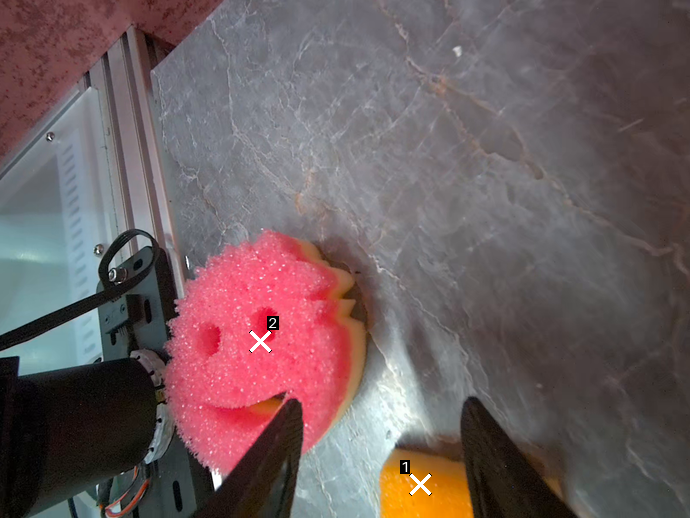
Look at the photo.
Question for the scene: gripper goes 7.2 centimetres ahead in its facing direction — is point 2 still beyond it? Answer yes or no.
No
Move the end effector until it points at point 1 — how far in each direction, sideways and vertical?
Right: 1.9 centimetres, down: 4.6 centimetres
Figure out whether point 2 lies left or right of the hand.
Left
